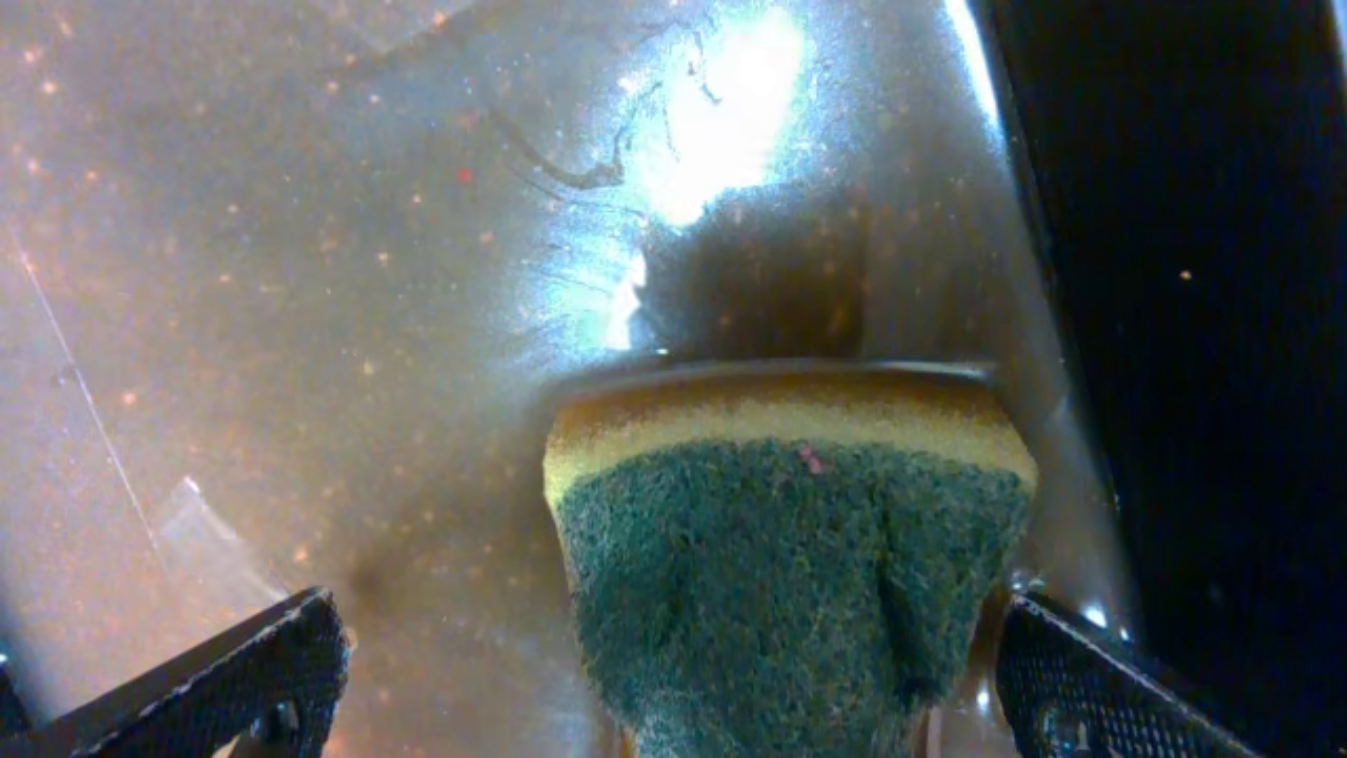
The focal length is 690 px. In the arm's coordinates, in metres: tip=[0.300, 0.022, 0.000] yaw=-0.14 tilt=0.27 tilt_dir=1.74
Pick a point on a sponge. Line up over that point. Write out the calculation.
Sponge: pixel (788, 506)
Going straight down, the gripper lands at: (666, 627)
Gap right in the image: about 0.015 m
Gap up in the image: about 0.025 m
Image right, in the arm's axes = (cos(yaw), sin(yaw)) = (cos(-0.14), sin(-0.14)) = (0.990, -0.140)
Image up, in the arm's axes = (-sin(yaw), cos(yaw)) = (0.140, 0.990)
Move = gap right * image right + gap up * image up = 0.015 * (0.990, -0.140) + 0.025 * (0.140, 0.990) = (0.018, 0.023) m
Goal = tip + move = (0.300, 0.022) + (0.018, 0.023) = (0.318, 0.045) m
Length of the move = sqrt(0.018^2 + 0.023^2) = 0.029 m
Lined up before the move (within 0.02 m)? 0.029 >= 0.02, so no
